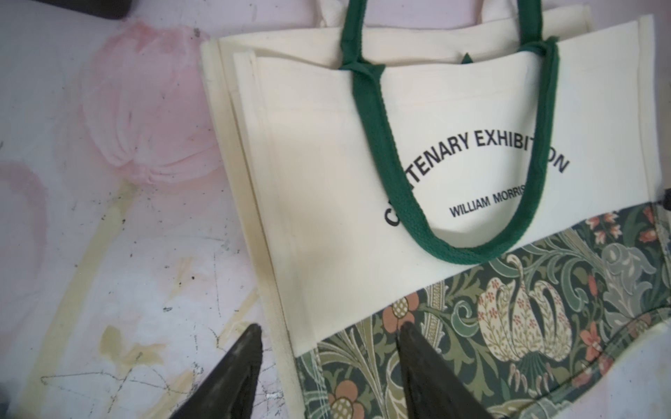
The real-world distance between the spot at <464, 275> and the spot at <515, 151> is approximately 10.5 cm.
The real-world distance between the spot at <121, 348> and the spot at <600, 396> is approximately 42.8 cm.
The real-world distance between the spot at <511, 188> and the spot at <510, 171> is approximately 1.3 cm.
